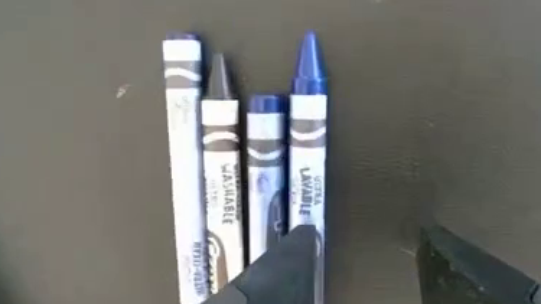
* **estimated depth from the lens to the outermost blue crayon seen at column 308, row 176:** 11 centimeters.
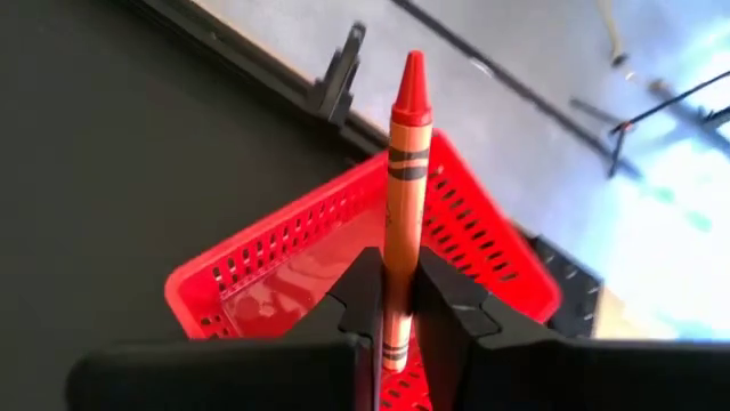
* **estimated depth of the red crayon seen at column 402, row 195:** 9 centimeters.
